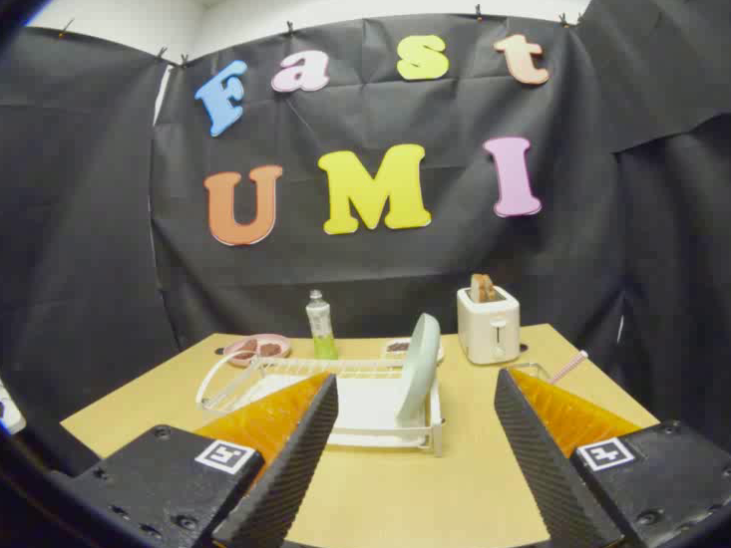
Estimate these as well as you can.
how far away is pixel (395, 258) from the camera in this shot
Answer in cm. Roughly 103.7 cm from the viewpoint.
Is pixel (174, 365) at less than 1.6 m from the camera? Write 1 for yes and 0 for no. 1
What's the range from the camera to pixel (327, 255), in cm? It's roughly 106.2 cm from the lens.
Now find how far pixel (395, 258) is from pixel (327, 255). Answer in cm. Somewhere around 22.4 cm.
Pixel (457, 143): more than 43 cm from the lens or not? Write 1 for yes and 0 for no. 1
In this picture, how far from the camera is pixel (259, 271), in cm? Depth: 109.2 cm.
